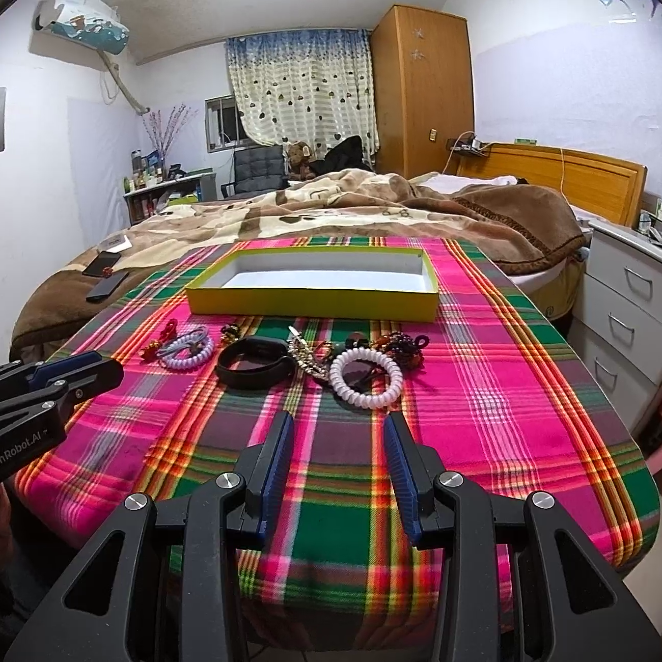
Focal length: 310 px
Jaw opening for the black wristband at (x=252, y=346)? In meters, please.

about 0.062 meters

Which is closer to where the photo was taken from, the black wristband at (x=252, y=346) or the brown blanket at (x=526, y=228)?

the black wristband

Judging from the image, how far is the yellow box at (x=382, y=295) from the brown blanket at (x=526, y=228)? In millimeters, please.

about 790 millimeters

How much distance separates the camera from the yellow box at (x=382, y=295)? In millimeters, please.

about 300 millimeters

